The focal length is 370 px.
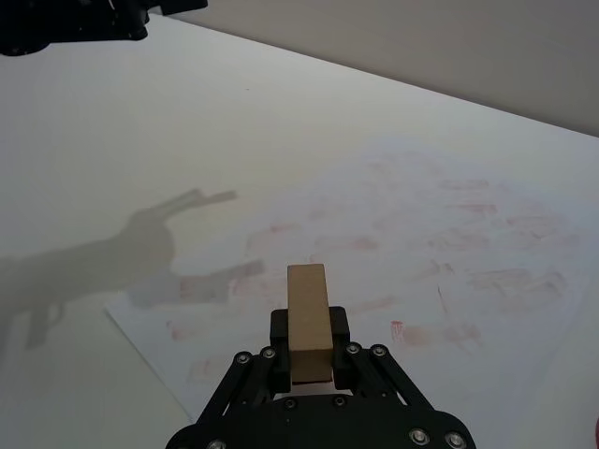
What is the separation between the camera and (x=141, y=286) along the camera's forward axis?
9.37 inches

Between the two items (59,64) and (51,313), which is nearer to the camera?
(51,313)

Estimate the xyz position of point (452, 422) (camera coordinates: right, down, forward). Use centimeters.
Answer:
(4.2, 5.4, 10.0)

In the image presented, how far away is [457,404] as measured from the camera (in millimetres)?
182

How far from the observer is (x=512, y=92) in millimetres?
392

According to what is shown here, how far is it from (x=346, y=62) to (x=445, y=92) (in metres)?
0.148

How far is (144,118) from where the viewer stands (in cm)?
41.0

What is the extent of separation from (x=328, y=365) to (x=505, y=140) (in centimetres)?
31.3

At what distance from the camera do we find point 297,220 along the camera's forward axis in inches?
11.13

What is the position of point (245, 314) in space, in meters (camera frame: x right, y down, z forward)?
(-0.031, 0.054, 0.222)

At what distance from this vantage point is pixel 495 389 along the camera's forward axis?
18.7cm

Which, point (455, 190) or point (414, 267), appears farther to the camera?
point (455, 190)

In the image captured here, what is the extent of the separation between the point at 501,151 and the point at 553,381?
22.4 cm

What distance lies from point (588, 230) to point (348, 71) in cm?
34.5

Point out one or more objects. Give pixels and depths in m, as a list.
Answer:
- paper (440, 243): 0.261 m
- stamp (308, 313): 0.162 m

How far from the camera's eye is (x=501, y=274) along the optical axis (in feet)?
0.787

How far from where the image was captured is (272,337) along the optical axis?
157 millimetres

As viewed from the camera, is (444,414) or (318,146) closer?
(444,414)
